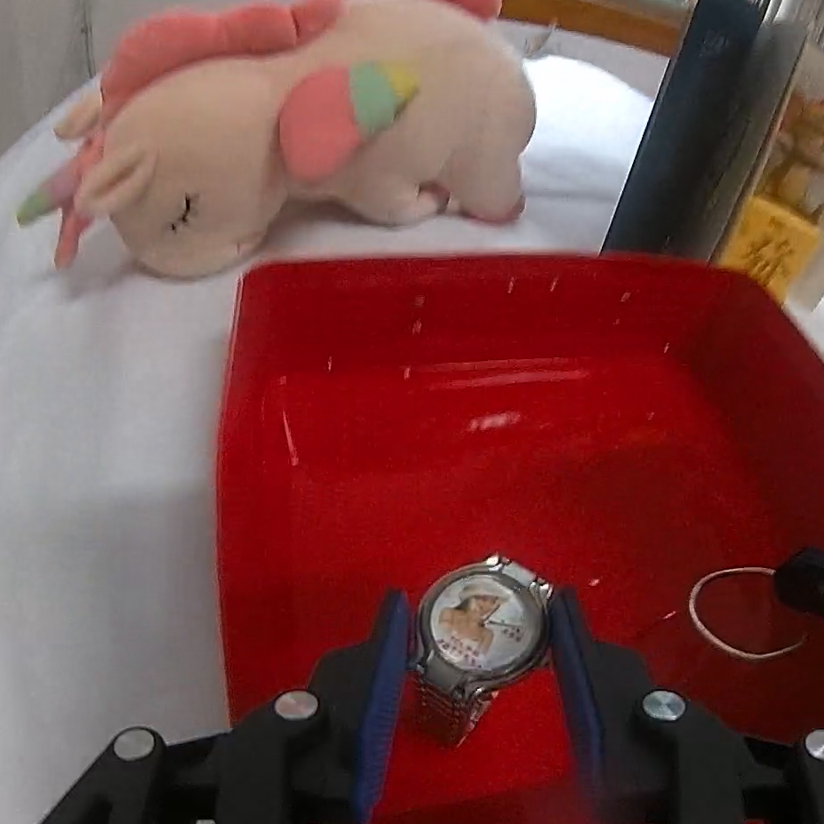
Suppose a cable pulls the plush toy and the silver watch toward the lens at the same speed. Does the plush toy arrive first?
no
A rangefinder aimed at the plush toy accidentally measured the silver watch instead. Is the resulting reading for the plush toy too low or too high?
too low
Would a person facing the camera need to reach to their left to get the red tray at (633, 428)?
yes
